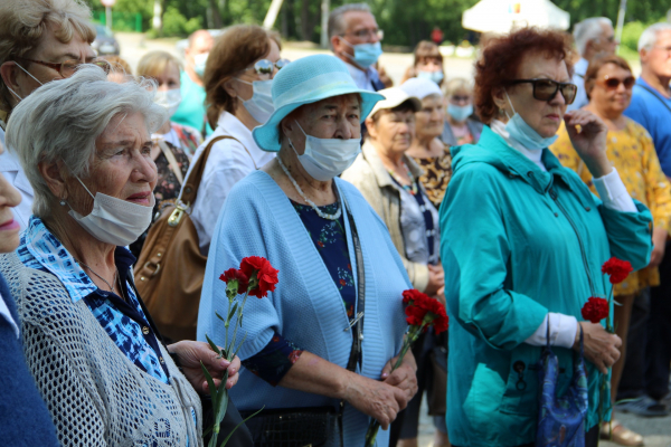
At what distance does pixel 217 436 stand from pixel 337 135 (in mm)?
1328

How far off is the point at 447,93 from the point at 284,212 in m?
5.20

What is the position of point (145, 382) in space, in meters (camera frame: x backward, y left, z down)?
(-1.75, 0.49, 0.41)

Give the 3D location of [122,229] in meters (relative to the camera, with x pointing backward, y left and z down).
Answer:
(-1.91, 0.60, 0.02)

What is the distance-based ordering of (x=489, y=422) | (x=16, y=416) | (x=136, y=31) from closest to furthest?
(x=16, y=416) → (x=489, y=422) → (x=136, y=31)

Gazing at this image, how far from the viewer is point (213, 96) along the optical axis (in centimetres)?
380

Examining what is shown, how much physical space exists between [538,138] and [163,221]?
5.82 feet

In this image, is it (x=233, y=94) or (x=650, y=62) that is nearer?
(x=233, y=94)

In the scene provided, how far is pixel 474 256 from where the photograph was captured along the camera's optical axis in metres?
2.85

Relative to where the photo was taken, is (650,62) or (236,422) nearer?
(236,422)

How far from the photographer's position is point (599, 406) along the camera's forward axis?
9.93 feet

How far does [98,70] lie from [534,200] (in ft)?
6.11

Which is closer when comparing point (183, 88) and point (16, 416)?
point (16, 416)

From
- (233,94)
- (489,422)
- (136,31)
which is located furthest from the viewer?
(136,31)

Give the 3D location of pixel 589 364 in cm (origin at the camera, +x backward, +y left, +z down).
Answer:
(-297, -111, 62)

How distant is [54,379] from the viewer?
151 cm

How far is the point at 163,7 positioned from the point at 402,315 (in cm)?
4736

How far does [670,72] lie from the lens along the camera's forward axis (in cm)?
590

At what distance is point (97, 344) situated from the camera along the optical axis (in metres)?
1.63

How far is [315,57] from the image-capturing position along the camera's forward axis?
286 cm

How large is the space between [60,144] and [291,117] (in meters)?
1.19

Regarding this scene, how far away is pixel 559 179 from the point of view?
3.17 metres

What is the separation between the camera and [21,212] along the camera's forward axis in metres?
2.31
